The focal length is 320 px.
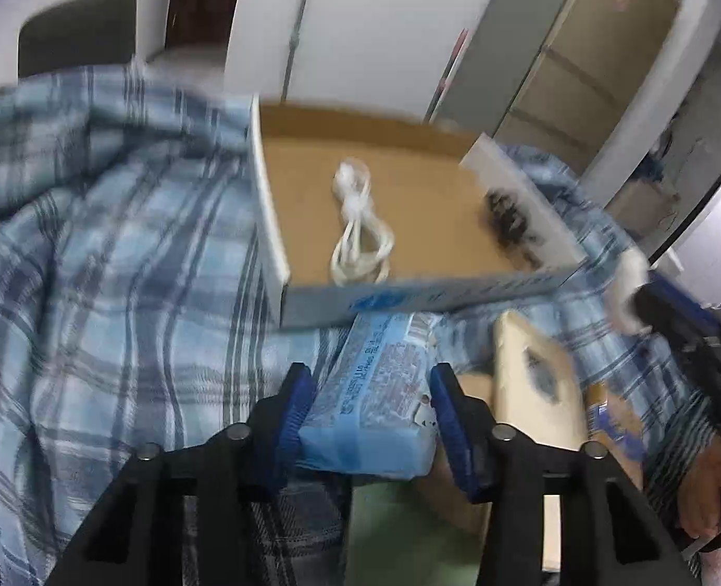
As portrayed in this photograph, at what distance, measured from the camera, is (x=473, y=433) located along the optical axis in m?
0.079

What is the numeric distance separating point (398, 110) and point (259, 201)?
4.447ft

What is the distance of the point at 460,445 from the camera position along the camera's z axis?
7.8 cm

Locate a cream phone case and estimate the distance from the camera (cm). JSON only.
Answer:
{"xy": [533, 390], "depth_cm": 15.5}

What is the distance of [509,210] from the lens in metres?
0.255

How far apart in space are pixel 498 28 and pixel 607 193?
102.7cm

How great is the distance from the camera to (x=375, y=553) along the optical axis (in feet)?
0.300

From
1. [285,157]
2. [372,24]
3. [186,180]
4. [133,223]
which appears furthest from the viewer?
[372,24]

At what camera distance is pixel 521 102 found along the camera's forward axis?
0.797m

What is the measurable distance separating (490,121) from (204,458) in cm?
119.6

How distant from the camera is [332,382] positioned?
111 millimetres

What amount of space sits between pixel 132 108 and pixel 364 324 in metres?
0.211

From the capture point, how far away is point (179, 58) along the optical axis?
222.1 centimetres

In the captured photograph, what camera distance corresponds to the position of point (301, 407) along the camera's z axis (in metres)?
0.099

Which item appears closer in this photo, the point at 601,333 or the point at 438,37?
the point at 601,333

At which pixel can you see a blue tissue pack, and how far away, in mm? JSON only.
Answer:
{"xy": [376, 390], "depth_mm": 101}

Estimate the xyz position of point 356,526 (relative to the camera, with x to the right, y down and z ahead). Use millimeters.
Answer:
(-2, 88, 97)

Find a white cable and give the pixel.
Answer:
(358,228)

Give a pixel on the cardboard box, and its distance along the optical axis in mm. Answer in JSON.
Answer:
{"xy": [423, 296], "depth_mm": 160}

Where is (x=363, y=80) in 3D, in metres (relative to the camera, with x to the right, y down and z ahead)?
(0.007, -0.876, 1.112)

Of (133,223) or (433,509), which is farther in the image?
(133,223)

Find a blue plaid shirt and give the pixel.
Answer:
(85, 260)
